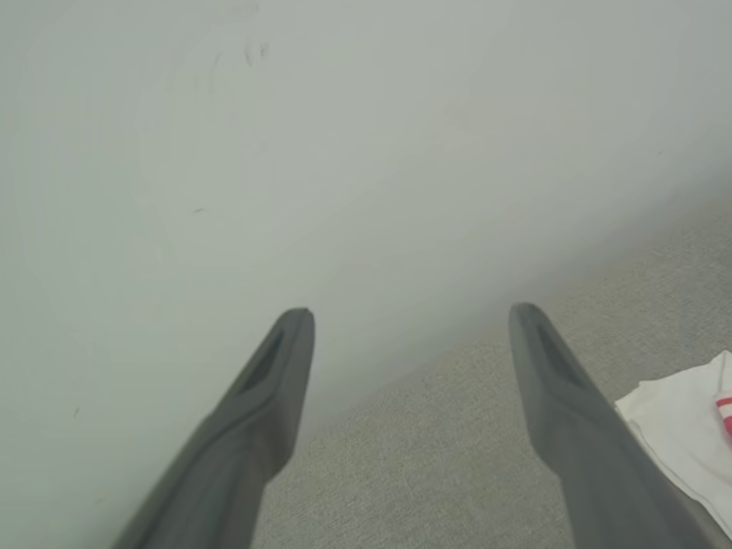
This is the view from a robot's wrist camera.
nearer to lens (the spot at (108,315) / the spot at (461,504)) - The spot at (461,504)
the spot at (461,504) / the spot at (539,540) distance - 0.053m
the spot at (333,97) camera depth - 0.447m
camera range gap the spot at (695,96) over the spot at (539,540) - 0.275m
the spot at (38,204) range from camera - 0.433m
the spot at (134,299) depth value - 0.483m
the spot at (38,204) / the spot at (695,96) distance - 0.672m
